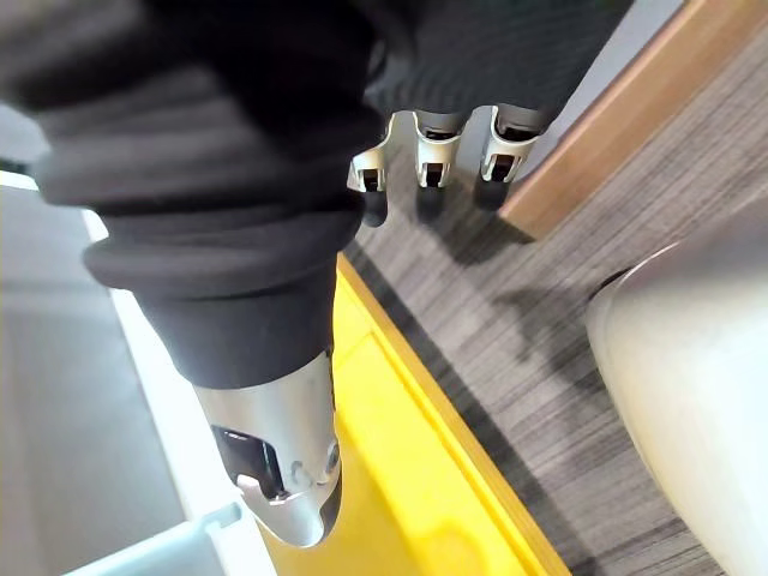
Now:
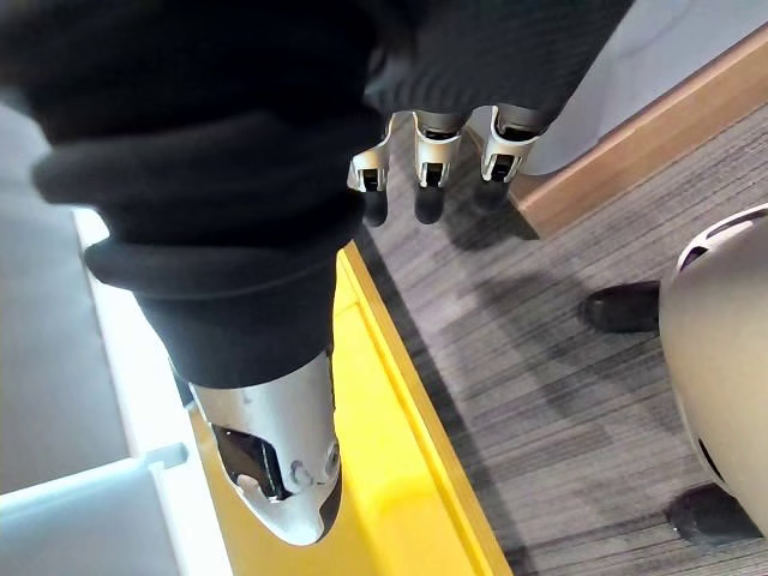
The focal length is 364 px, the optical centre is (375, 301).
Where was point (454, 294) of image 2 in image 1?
[466, 309]
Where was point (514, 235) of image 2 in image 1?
[512, 242]
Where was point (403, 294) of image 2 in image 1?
[418, 319]
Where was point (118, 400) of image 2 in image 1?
[170, 469]
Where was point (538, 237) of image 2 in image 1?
[534, 239]
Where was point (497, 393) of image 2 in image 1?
[529, 399]
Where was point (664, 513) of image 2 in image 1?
hidden
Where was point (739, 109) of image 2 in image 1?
[699, 81]
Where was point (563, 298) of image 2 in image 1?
[573, 292]
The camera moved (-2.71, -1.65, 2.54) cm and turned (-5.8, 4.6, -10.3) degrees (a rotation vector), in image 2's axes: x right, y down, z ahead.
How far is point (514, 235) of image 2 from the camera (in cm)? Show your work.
Same point in image 1: (512, 242)
Lens distortion: small
Without the rotation = (512, 242) rotated by (5.8, -4.6, 10.3) degrees = (493, 229)
Shift in x = 493 - 514 = -21 px
Pixels from centre = 493 - 375 = 118 px
Depth = (focal length * move right - pixels from centre * move ahead) / shift = (364 * (-2.71) - 118 * 2.54) / (-21) = (-986.44 - 299.72) / (-21) = -1286.16 / (-21) = 61.2 cm
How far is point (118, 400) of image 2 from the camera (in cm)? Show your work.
Same point in image 1: (170, 469)
Lens distortion: small
Without the rotation = (170, 469) rotated by (5.8, -4.6, 10.3) degrees = (114, 392)
Shift in y = 392 - 400 = -8 px, too small to triangulate
Depth by eye ≈ 96.8 cm
